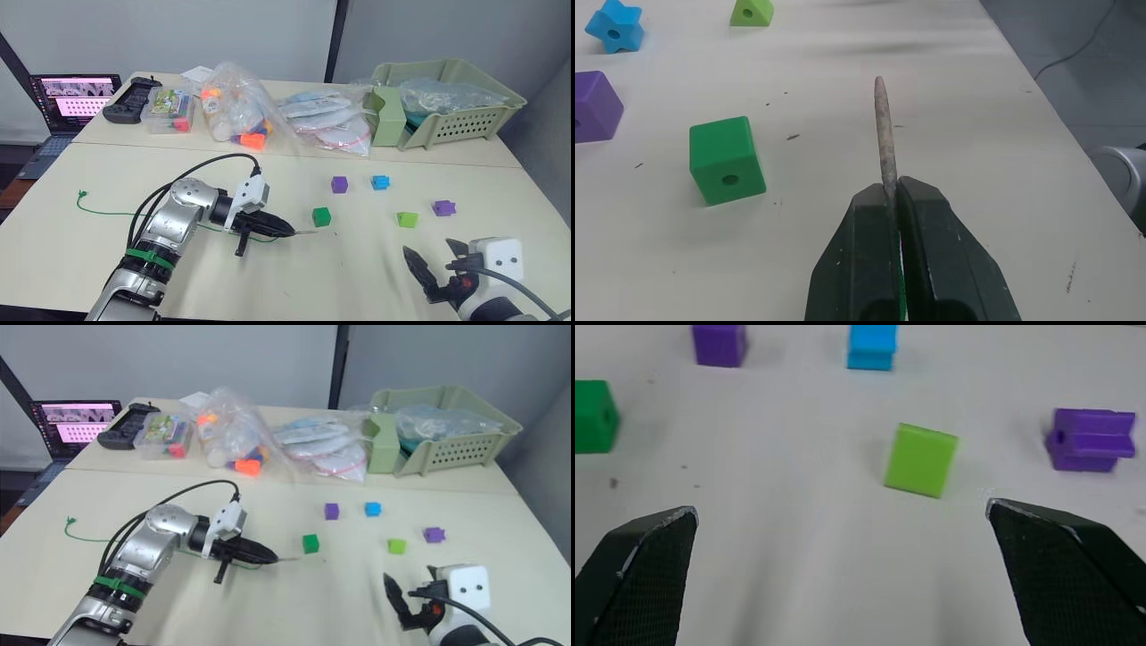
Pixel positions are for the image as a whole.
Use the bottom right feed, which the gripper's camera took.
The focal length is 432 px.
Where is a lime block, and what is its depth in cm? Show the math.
Pixel: (922, 458)
Endpoints: (911, 491), (929, 429)
Apparent span = √((929 − 911)² + (491 − 429)²) = 65 px
Actual span ≈ 3.2 cm
Distance = focal length × actual span / apparent span = 432 × 3.2 / 65 = 21.3 cm
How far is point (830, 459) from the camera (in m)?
0.229
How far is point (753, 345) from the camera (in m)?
0.300
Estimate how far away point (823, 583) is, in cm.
18.2
